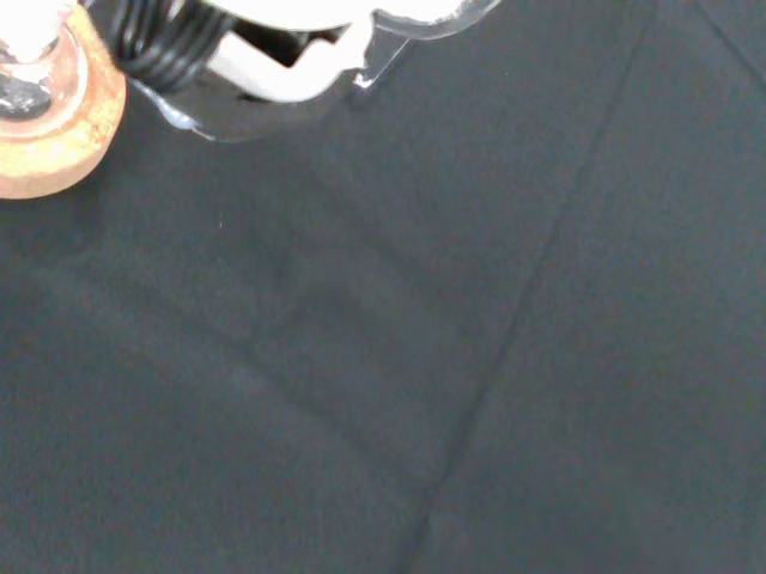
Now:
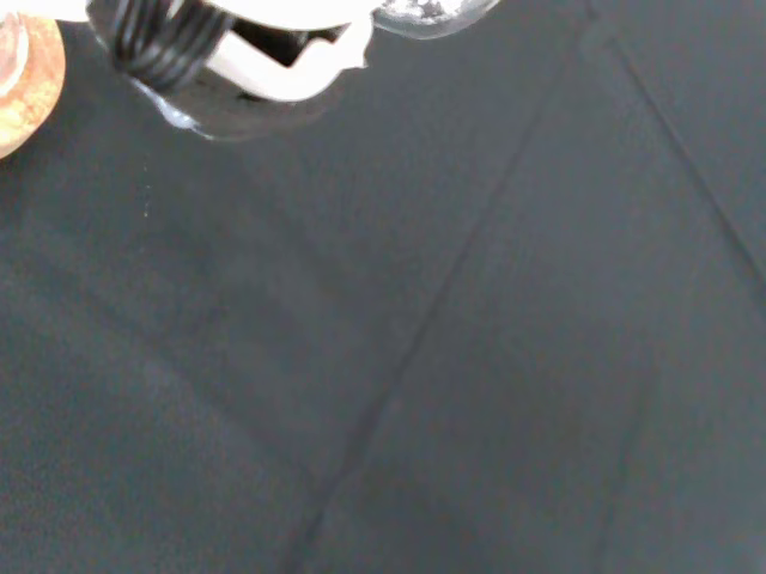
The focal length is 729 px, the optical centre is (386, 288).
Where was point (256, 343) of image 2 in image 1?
[342, 345]
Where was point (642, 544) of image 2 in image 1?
out of view
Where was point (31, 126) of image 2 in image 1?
[98, 144]
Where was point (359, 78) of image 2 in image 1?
[422, 70]
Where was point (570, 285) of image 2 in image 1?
[677, 262]
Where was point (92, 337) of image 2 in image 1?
[179, 349]
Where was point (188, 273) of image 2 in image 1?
[267, 279]
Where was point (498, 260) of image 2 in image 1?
[592, 241]
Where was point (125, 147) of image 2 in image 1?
[194, 162]
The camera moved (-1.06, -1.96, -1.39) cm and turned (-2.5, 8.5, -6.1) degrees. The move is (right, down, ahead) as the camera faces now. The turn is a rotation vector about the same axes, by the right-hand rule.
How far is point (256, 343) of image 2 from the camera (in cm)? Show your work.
Same point in image 1: (342, 345)
Lens distortion: small
Corrected for the turn = (342, 345) rotated by (2.5, -8.5, 6.1) degrees = (228, 303)
Disparity in y = 303 - 343 = -40 px
Pixels from centre = 303 - 288 = 15 px
Depth = (focal length * move down - pixels from centre * move ahead) / disparity = (729 * (-1.96) - 15 * (-1.39)) / (-40) = (-1428.84 - (-20.85)) / (-40) = -1407.99 / (-40) = 35.2 cm
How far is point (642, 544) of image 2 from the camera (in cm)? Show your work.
Same point in image 1: out of view, so can't triangulate
Estimated depth ~ 52.6 cm
